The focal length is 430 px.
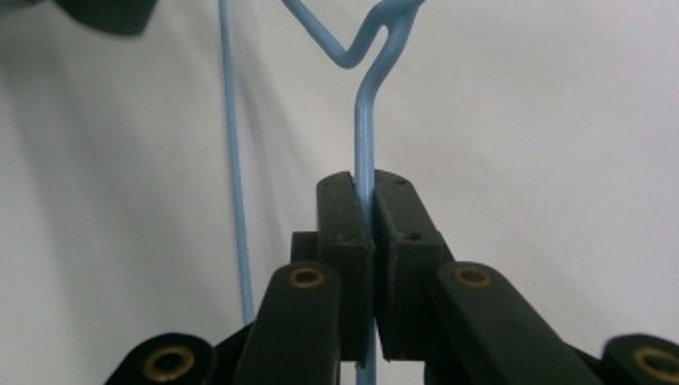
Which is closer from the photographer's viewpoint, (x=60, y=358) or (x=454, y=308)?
(x=454, y=308)

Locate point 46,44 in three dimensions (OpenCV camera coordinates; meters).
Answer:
(-0.173, -0.087, 0.246)

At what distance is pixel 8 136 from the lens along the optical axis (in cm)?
22.4

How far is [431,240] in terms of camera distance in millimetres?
78

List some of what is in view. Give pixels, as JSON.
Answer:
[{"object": "wire", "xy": [361, 140]}]

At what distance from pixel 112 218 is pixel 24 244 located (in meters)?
0.044

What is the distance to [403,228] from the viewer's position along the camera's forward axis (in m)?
0.082

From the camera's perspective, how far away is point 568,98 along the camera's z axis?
21.1 centimetres

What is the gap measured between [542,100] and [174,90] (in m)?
0.188

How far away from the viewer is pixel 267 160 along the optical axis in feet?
0.687

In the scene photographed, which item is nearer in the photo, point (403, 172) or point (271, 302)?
point (271, 302)

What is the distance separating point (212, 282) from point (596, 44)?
0.220 metres

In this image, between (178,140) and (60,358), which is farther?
(178,140)

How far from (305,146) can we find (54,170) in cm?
13.0

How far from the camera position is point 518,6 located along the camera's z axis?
0.768 feet

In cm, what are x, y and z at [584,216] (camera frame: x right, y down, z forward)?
(10.5, 1.0, 18.9)

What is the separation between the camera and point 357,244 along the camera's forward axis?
7.7cm

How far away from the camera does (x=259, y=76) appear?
8.98 inches
